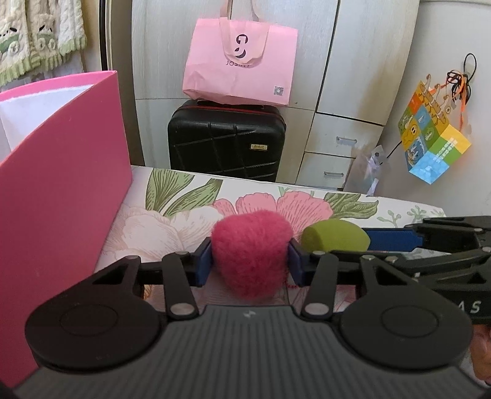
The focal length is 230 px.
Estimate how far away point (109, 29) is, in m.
0.634
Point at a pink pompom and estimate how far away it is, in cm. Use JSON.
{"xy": [249, 244], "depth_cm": 12.9}
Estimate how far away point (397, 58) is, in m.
0.632
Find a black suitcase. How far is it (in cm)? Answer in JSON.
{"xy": [212, 137], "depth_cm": 62.9}
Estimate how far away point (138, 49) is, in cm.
62.5
